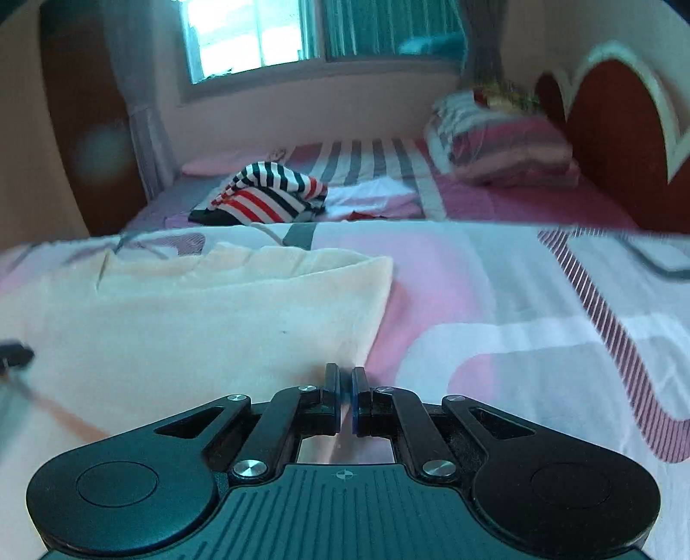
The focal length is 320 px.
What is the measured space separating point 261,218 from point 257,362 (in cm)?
59.5

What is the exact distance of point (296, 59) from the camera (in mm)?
1445

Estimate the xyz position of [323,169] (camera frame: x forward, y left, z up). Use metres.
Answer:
(1.257, 0.092, 0.528)

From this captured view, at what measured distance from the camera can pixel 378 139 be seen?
5.152ft

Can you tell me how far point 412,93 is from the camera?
1424 millimetres

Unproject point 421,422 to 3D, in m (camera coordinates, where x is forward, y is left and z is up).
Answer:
(0.075, -0.019, -0.031)

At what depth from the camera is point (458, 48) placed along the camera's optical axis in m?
1.328

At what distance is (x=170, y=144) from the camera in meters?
1.609

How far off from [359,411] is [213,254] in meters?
0.208

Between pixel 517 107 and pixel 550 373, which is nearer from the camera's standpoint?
pixel 550 373

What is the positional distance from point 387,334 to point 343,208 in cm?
70.7

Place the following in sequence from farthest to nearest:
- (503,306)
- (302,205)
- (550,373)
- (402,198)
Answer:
(402,198) > (302,205) > (503,306) > (550,373)

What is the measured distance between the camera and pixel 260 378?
0.162 meters

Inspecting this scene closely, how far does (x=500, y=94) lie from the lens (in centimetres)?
100.1

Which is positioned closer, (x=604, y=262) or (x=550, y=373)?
(x=550, y=373)

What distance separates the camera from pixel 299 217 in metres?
0.718

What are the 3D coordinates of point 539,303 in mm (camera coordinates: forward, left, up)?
(192, -132, -4)

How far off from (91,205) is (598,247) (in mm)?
2761

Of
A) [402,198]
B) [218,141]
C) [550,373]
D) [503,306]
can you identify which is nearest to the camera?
[550,373]

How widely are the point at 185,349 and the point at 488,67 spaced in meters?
1.829

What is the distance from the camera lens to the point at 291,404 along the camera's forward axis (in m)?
0.087

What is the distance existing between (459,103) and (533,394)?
137.0 cm
